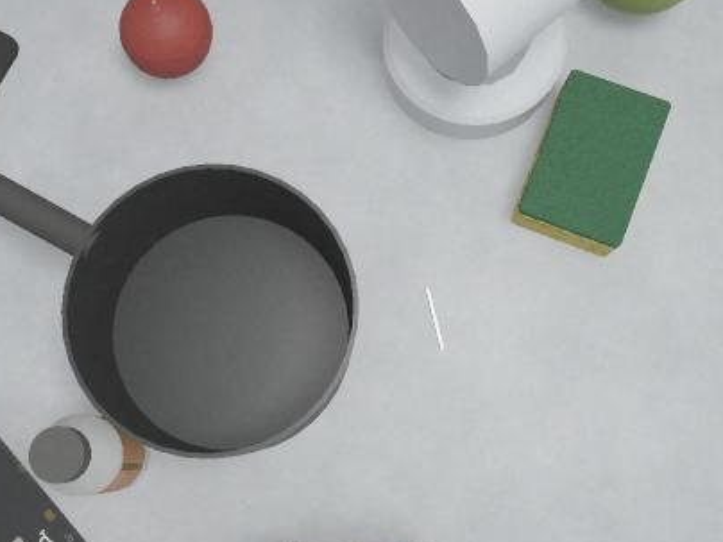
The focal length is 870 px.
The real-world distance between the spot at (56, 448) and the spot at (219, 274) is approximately 17.8 cm.
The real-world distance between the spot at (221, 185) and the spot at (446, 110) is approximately 15.8 cm.
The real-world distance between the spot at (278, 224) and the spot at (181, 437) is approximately 15.7 cm.
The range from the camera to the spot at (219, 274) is 58.4 cm.
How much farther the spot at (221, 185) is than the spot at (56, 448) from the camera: 8.7 cm.
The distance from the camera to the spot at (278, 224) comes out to 59.2 cm.
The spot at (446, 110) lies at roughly 57.8 cm from the camera.
